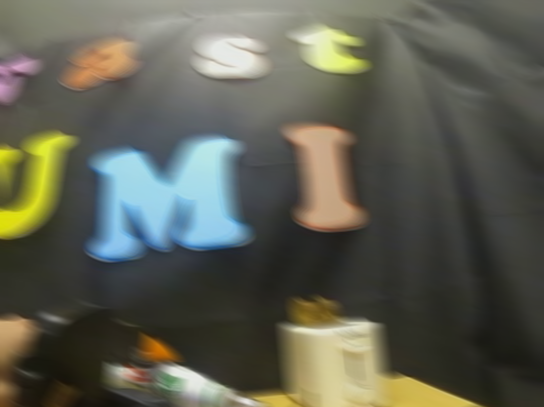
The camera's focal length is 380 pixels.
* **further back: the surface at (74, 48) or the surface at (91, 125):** the surface at (74, 48)
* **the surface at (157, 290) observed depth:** 0.757 metres
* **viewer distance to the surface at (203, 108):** 0.990 metres
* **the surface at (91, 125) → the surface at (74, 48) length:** 0.540 metres
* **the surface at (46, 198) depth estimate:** 0.810 metres
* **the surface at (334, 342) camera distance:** 0.502 metres
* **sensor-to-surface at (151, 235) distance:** 0.803 metres
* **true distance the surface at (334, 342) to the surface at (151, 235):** 0.505 metres
